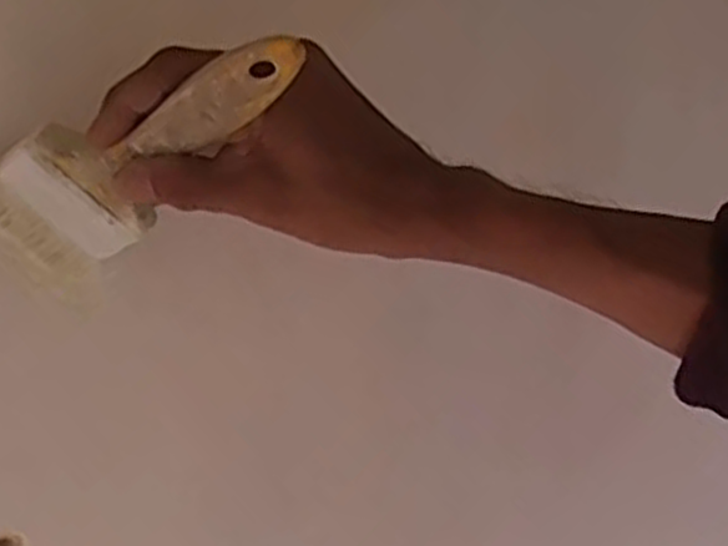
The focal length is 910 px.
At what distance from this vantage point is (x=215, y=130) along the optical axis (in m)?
0.34

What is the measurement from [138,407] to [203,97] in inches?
8.54

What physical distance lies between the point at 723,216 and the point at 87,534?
1.201 feet

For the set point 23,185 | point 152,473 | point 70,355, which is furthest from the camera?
point 152,473

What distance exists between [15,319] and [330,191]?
0.631 ft

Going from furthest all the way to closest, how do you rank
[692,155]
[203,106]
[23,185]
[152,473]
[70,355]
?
1. [692,155]
2. [152,473]
3. [70,355]
4. [23,185]
5. [203,106]

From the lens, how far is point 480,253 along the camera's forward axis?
0.36 meters

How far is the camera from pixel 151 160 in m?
0.36

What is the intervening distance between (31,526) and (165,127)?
0.25m

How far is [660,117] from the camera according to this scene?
0.59 meters

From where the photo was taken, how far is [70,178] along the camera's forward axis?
390 millimetres

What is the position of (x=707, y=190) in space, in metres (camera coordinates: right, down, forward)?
(0.236, -0.057, 0.609)

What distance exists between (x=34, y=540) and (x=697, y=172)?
18.24 inches

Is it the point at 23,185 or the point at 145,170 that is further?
the point at 23,185

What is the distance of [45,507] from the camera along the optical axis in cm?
48.5

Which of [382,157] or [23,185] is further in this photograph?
[23,185]

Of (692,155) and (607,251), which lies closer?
(607,251)

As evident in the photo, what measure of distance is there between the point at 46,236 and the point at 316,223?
14.3cm

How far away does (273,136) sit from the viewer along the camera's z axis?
348 mm

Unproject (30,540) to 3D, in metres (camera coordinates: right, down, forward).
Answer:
(-0.175, 0.141, 0.492)

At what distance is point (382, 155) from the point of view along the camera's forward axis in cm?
35.5

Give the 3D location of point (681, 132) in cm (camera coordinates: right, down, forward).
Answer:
(21.0, -9.3, 58.8)

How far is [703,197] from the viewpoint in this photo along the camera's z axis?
61.5cm
